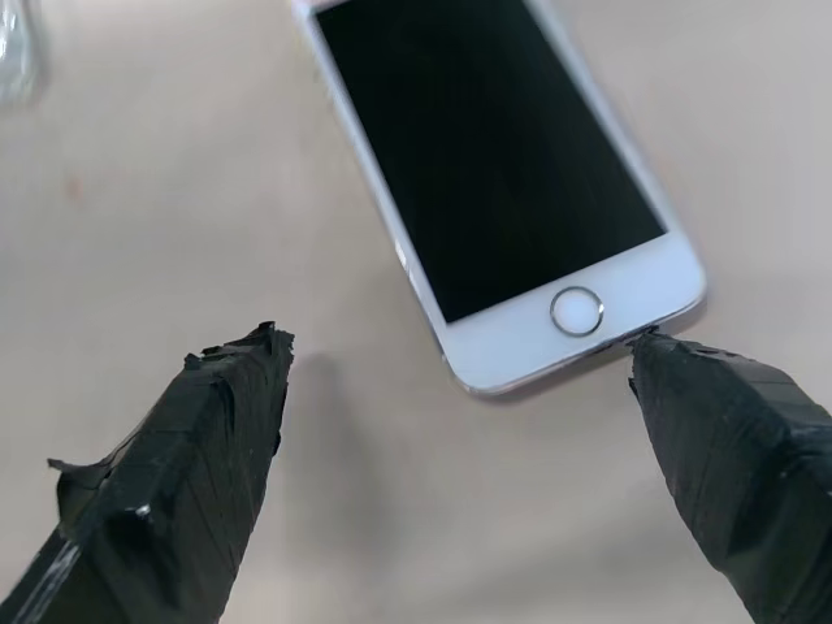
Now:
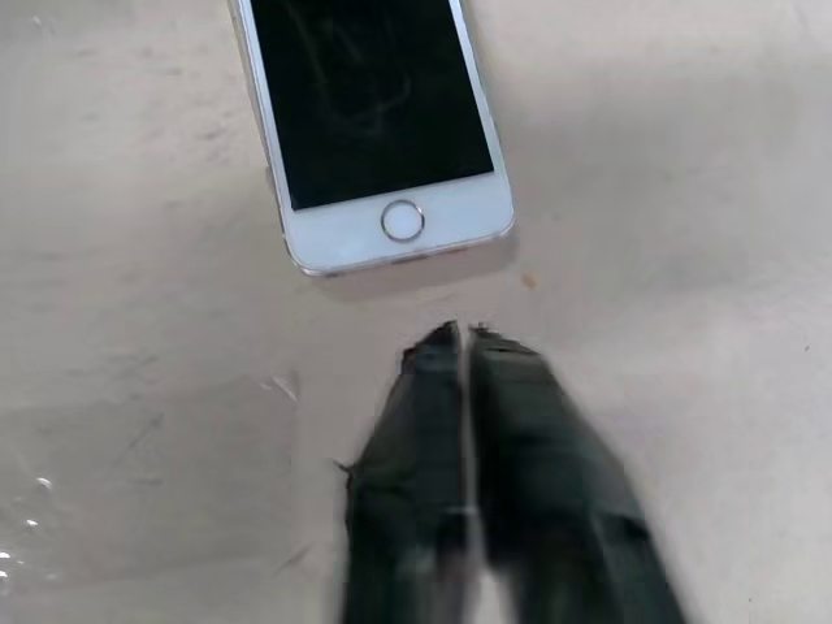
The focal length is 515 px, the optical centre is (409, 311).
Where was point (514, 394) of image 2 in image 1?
on the gripper
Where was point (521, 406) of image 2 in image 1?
on the gripper
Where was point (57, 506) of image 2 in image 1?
out of view
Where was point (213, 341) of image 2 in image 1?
out of view
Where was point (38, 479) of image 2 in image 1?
out of view
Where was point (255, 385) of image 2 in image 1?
out of view
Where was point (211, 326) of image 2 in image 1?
out of view
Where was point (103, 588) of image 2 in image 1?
out of view
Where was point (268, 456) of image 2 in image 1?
out of view
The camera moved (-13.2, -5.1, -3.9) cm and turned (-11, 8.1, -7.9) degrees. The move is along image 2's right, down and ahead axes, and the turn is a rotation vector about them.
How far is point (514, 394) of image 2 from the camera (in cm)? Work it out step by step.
Same point in image 1: it moves with the camera, so can't triangulate
Depth by eye: about 7.1 cm
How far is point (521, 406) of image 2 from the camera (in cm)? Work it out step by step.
Same point in image 1: it moves with the camera, so can't triangulate
Depth by eye: about 6.9 cm
